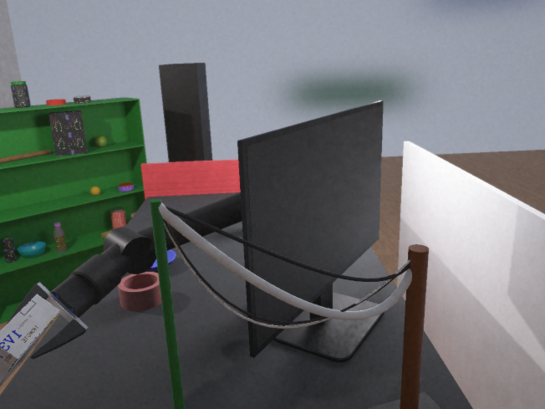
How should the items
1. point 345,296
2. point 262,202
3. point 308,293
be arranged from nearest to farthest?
point 262,202, point 308,293, point 345,296

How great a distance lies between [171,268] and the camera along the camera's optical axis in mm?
1243

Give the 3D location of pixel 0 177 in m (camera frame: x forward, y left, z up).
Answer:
(2.355, 1.386, 0.136)

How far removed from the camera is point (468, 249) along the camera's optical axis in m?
1.360

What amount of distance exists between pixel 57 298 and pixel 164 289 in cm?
33.7

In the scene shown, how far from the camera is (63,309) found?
748 mm

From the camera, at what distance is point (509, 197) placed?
1.141m

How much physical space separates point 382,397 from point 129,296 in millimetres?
573

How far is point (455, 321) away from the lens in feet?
4.843

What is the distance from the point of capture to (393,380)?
0.789 metres

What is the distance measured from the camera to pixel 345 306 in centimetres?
100.4

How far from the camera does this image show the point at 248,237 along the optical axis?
2.153 ft

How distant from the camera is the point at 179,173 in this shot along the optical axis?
1.878 meters

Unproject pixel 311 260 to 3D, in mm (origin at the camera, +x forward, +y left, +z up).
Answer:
(838, -70, -101)

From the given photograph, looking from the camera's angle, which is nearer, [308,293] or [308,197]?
[308,197]

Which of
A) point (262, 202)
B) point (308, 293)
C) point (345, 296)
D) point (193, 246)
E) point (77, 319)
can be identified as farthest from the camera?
point (193, 246)

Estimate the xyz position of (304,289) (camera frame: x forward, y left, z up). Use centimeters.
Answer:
(83.1, -5.7, -15.2)

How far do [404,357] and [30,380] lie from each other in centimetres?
64.1

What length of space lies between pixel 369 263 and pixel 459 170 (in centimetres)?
45.1

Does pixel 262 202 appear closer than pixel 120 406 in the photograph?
Yes

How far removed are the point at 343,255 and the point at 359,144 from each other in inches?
9.15

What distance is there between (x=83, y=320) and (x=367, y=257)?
2.374 ft
